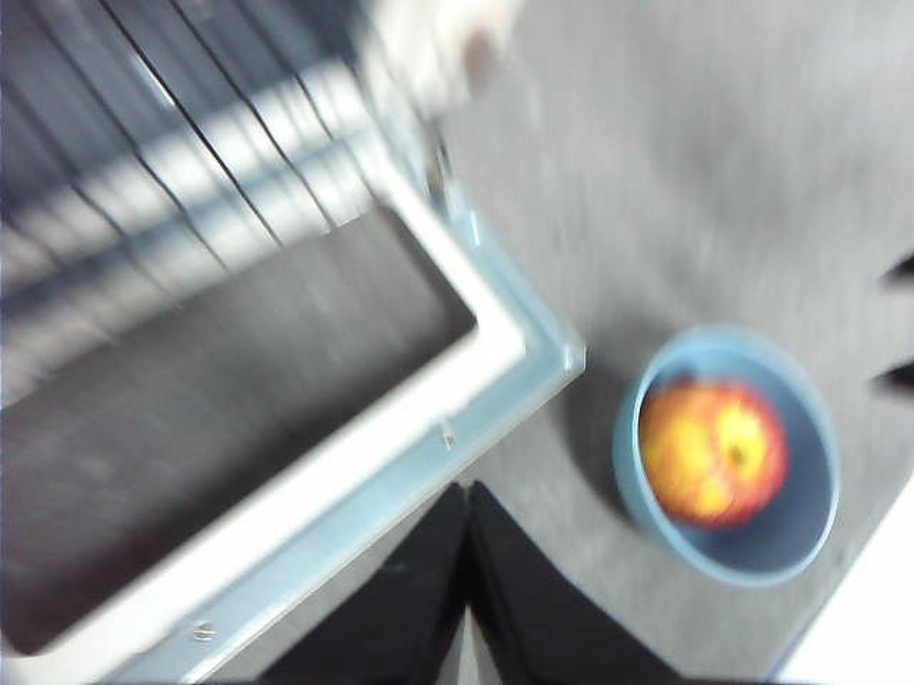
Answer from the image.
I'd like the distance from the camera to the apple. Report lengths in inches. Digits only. 12.5
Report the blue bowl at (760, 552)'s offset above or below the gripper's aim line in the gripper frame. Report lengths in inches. down 5.7
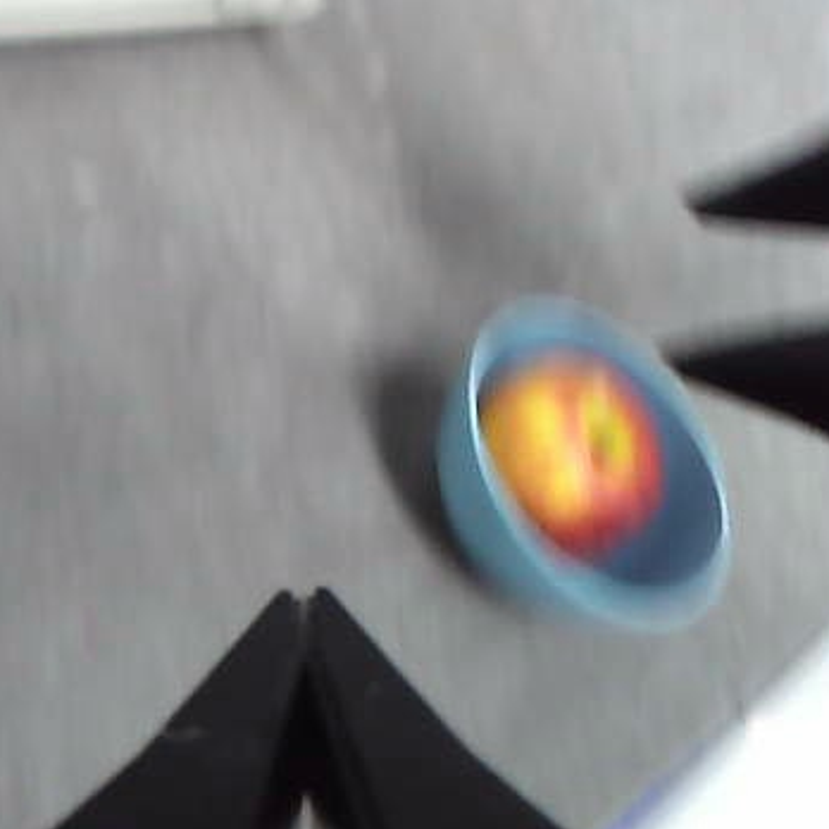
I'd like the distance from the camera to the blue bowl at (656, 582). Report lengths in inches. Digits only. 16.0
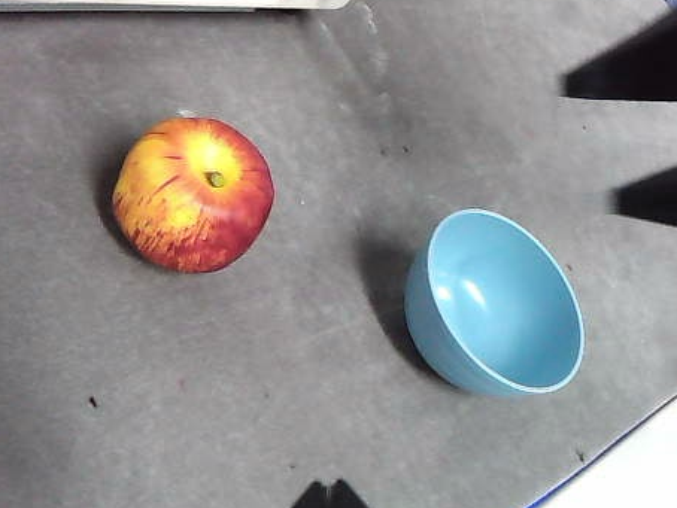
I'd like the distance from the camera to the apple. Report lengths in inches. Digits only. 12.3
